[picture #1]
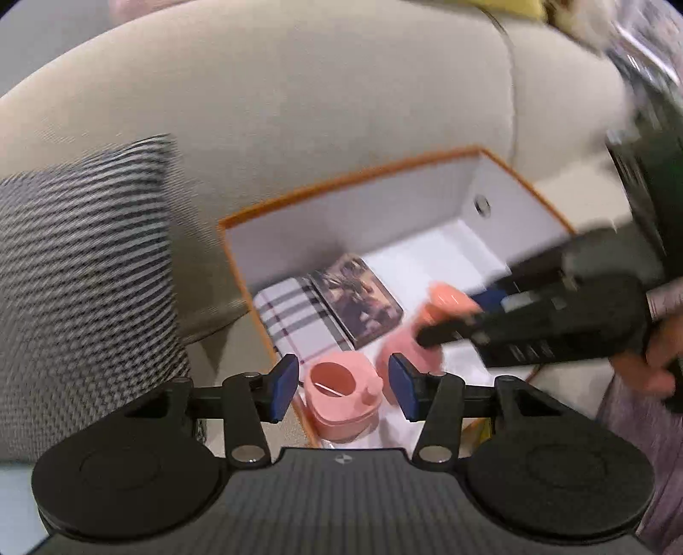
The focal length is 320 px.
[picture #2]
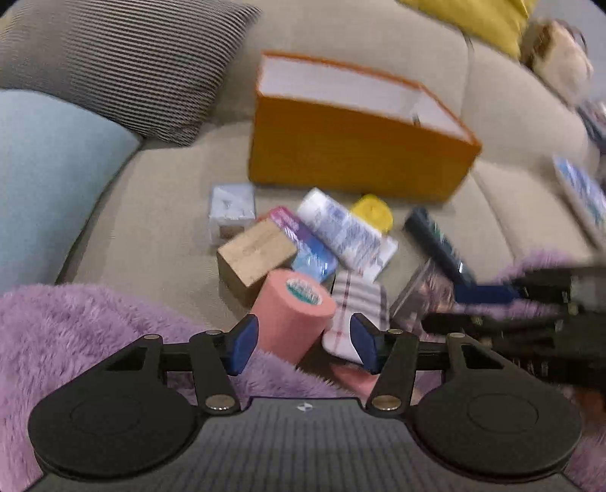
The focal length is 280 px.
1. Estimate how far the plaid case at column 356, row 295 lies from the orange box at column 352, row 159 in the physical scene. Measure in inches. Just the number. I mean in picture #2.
6.2
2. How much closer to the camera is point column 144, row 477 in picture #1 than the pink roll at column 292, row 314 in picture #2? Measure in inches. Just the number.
5.6
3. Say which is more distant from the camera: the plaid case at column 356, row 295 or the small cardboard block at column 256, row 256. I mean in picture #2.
plaid case
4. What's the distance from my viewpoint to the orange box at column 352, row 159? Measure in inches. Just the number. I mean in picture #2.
12.2
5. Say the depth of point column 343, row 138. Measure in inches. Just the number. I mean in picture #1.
10.5
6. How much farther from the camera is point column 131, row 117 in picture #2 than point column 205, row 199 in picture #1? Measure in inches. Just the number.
2.2
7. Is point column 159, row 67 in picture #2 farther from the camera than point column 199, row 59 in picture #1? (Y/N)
Y
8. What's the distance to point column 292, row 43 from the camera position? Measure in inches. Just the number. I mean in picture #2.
14.1
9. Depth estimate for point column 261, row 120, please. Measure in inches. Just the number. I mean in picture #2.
10.2
